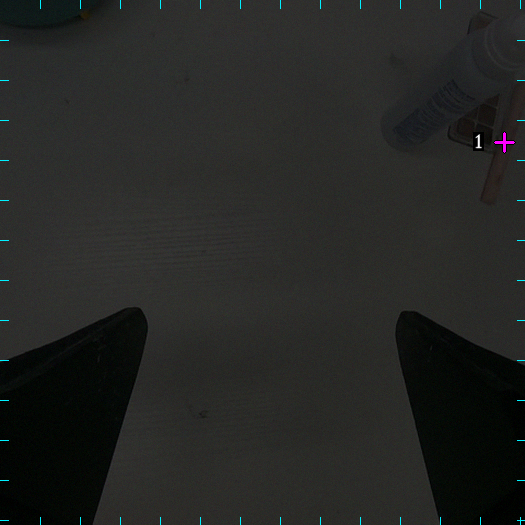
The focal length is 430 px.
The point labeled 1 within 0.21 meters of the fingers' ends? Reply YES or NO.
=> NO
